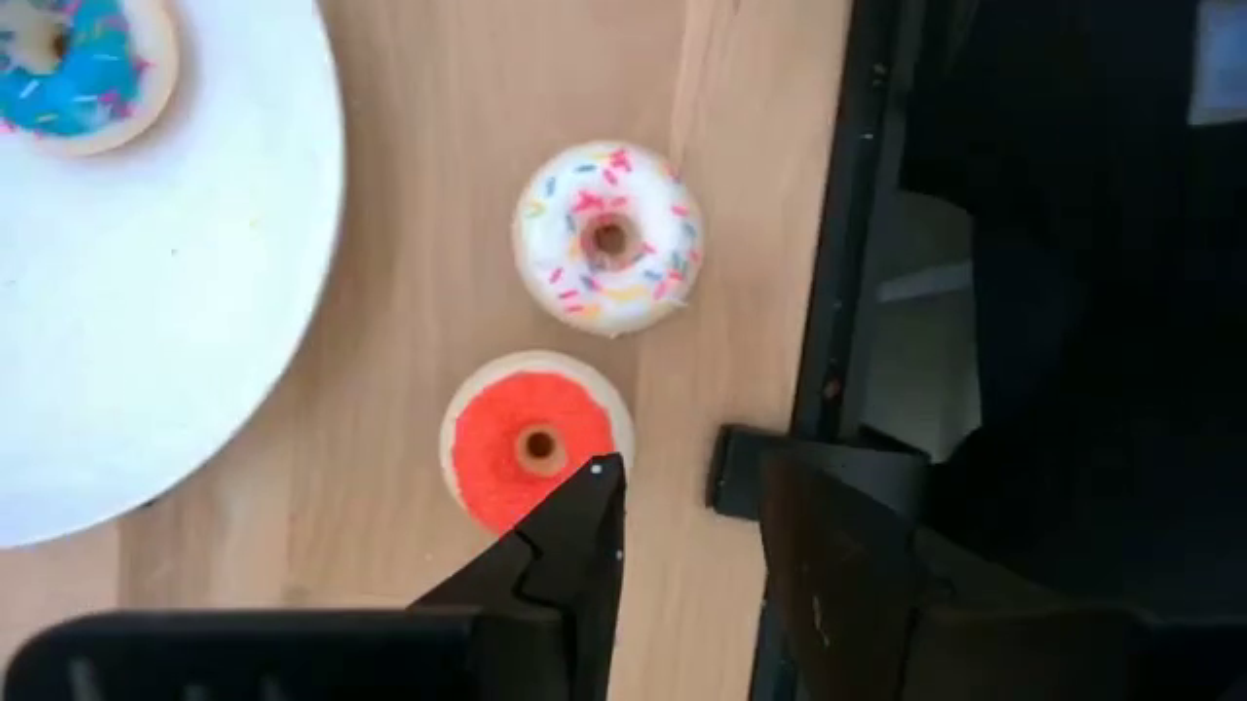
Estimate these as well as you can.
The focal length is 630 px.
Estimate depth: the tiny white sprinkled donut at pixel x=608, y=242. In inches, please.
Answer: approx. 7 in
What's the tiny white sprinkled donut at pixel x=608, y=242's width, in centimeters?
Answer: approx. 5 cm
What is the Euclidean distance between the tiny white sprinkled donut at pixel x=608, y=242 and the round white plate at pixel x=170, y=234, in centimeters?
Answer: approx. 11 cm
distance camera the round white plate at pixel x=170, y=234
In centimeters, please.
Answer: approx. 16 cm
